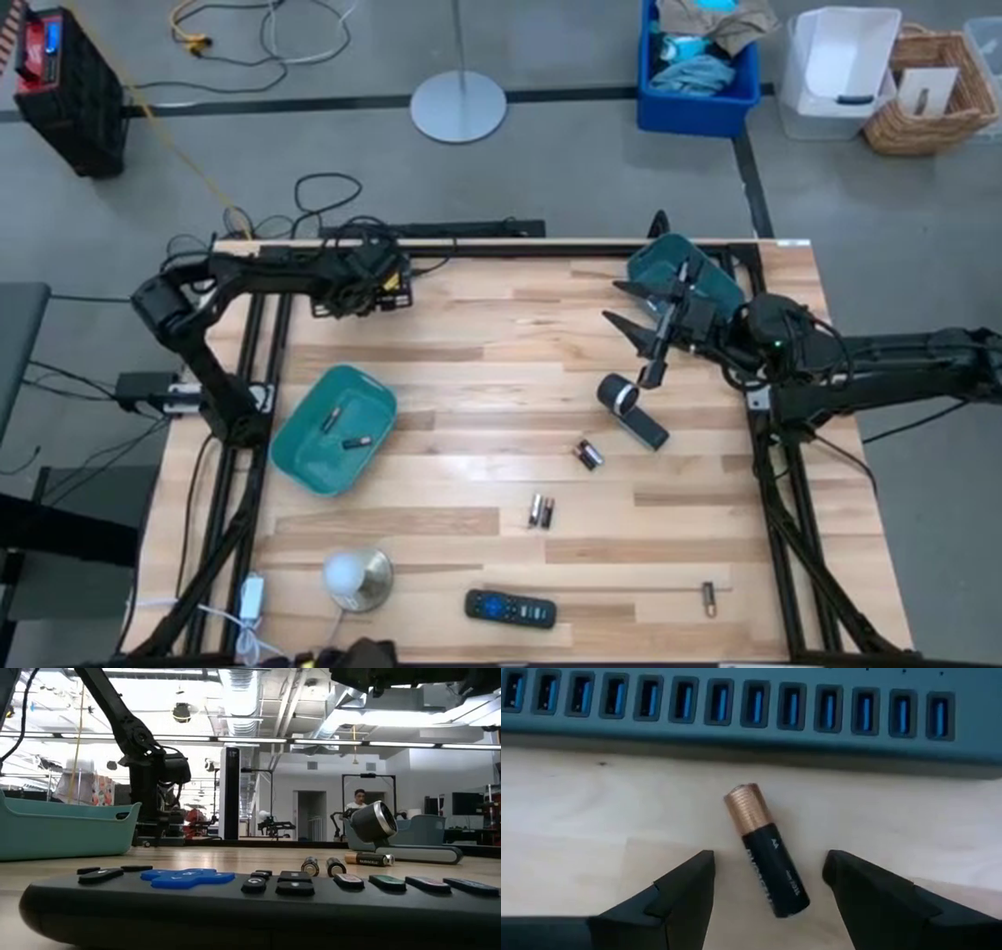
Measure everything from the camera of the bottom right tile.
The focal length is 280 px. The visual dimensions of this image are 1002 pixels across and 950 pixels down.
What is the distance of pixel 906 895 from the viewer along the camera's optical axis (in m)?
0.067

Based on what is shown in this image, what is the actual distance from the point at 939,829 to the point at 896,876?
0.036 m

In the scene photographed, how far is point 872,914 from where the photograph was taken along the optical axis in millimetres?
73

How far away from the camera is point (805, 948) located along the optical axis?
9.6 cm

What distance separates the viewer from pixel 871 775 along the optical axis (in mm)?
100

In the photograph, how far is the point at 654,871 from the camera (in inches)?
3.87

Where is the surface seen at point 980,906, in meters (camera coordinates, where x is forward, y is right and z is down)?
(0.096, 0.079, 0.033)

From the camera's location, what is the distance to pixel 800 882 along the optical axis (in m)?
0.095

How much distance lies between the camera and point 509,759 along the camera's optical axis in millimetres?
102

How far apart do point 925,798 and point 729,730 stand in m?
0.072

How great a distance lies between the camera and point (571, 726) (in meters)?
0.093

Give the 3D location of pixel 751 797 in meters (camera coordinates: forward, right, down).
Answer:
(0.096, 0.000, -0.004)

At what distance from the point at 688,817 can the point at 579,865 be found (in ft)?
0.142

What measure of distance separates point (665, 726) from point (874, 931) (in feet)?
0.285

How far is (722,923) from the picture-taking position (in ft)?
0.317

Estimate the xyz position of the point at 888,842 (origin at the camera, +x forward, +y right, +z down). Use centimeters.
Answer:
(9.8, 4.8, 1.1)

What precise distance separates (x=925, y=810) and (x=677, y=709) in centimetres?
9.2

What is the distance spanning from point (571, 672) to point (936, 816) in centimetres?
13.7
